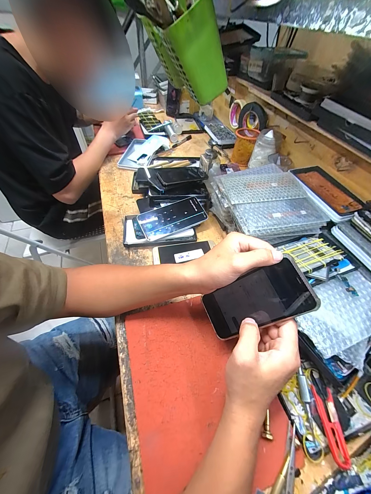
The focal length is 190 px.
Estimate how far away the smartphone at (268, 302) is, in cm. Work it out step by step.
Edges: (211, 323), (306, 279)
Real span across the line of sight ≈ 15.0 cm
Apparent span = √((306 − 211)² + (323 − 279)²) = 105 px
Distance from the camera = focal length × real span / apparent span = 190 × 15.0 / 105 = 27.1 cm
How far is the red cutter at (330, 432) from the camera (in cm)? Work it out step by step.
Edges: (314, 385), (338, 467)
Real span across the line of sight ≈ 11.9 cm
Apparent span = √((338 − 314)² + (467 − 385)²) = 85 px
Distance from the camera = focal length × real span / apparent span = 190 × 11.9 / 85 = 26.6 cm
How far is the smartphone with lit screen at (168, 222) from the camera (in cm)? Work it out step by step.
Edges: (141, 230), (204, 208)
Real span across the line of sight ≈ 16.6 cm
Apparent span = √((204 − 141)² + (230 − 208)²) = 67 px
Distance from the camera = focal length × real span / apparent span = 190 × 16.6 / 67 = 47.1 cm
